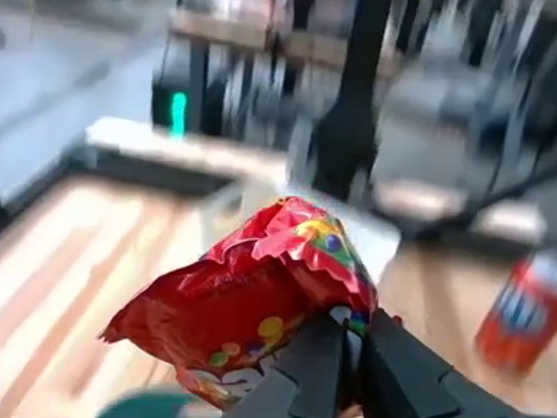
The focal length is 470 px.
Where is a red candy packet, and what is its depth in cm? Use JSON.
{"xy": [213, 318], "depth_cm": 11.0}
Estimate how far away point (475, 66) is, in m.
1.727
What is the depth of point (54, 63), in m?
3.451
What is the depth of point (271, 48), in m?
1.539
